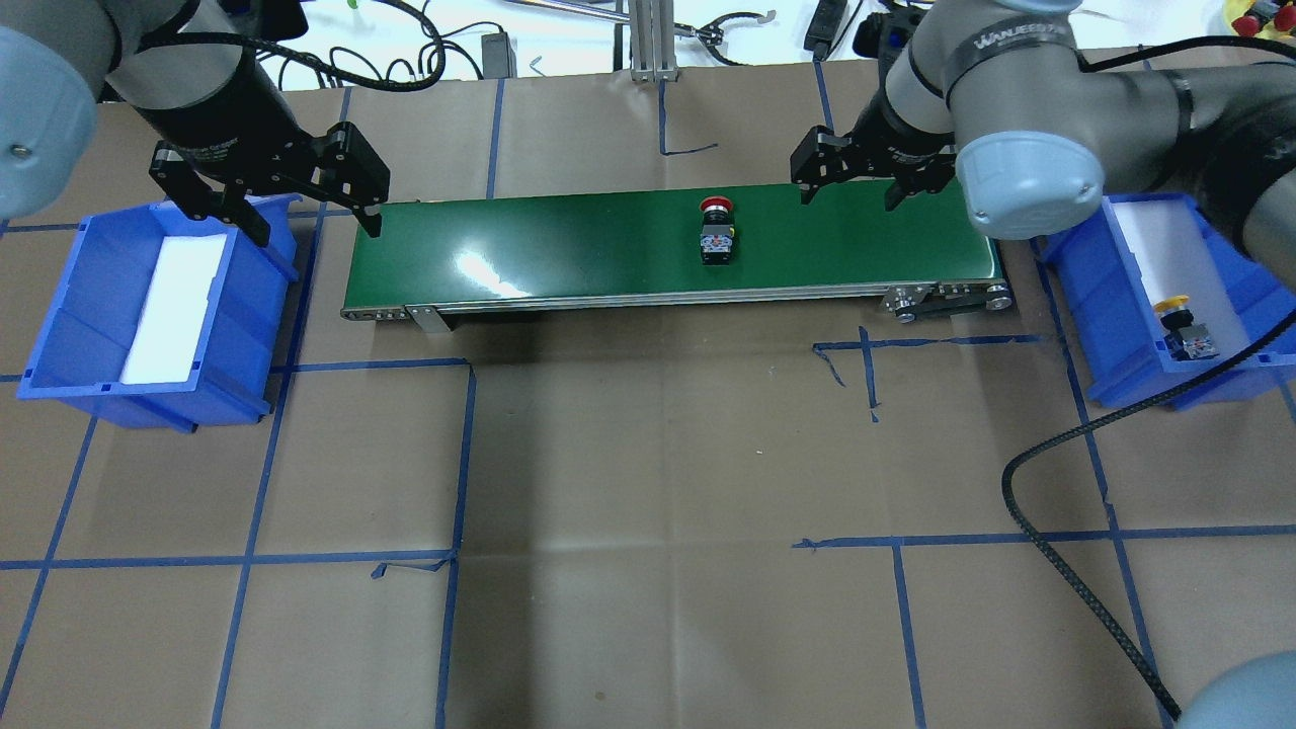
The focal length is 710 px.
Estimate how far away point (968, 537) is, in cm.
77.3
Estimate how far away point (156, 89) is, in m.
0.39
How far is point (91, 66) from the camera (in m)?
0.30
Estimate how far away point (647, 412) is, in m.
0.85
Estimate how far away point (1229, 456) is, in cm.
79.8
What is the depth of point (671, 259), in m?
0.86
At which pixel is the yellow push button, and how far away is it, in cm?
(1187, 341), 79.7 cm
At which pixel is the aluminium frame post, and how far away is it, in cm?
(651, 22), 97.4 cm
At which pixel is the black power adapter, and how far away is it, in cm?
(498, 54), 120.9 cm
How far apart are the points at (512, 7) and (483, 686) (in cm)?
111.0
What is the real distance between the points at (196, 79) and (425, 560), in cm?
55.2
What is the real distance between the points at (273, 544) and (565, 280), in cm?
45.3
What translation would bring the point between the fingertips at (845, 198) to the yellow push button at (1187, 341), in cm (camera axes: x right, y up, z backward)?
40.2, -14.6, -6.3
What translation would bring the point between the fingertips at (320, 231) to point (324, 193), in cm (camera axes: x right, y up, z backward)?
3.5, 1.4, 6.8
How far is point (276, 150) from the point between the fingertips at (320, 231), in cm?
12.2
